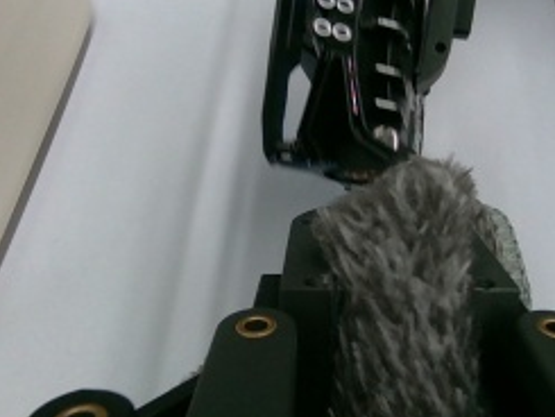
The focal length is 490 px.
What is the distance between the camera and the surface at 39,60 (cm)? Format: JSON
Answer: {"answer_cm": 27.1}
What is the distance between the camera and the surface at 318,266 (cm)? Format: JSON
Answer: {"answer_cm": 8.4}
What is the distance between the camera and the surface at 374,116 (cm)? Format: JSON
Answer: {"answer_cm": 13.1}
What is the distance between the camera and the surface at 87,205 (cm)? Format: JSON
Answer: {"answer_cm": 26.2}
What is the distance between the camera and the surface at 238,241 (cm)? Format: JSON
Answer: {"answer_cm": 24.2}
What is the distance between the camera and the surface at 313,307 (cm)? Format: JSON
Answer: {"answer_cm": 7.7}
